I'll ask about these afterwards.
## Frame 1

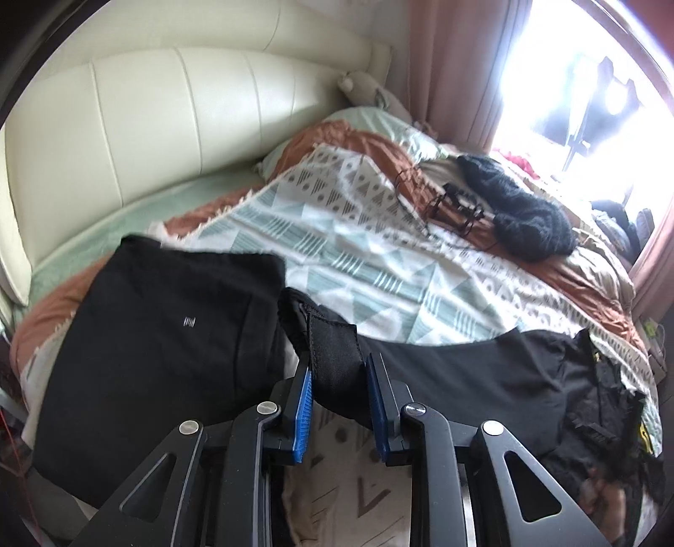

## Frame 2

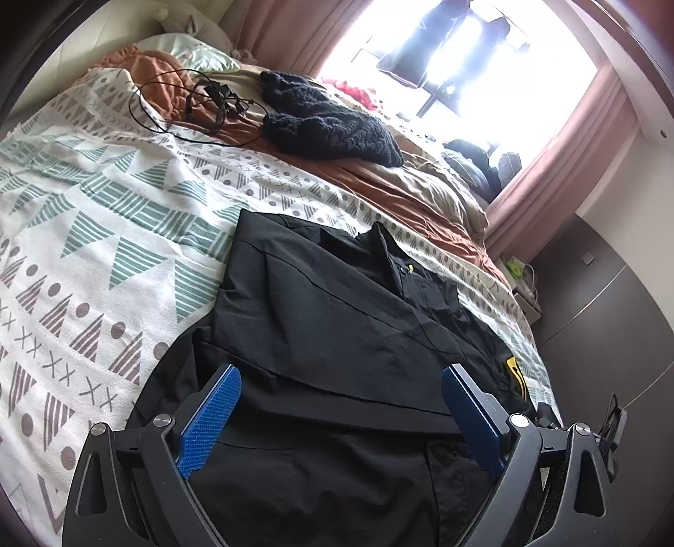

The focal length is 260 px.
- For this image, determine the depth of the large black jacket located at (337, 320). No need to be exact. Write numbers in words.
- Two hundred eighty-six millimetres.
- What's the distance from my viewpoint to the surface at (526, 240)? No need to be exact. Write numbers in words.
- One thousand three hundred eighty-three millimetres.
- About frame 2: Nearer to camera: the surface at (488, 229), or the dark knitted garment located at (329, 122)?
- The dark knitted garment located at (329, 122).
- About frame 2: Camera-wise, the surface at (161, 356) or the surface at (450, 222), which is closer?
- The surface at (161, 356).
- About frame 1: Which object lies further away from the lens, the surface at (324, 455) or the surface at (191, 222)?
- The surface at (191, 222).
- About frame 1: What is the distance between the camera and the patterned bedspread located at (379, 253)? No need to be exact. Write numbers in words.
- Four hundred ninety-seven millimetres.
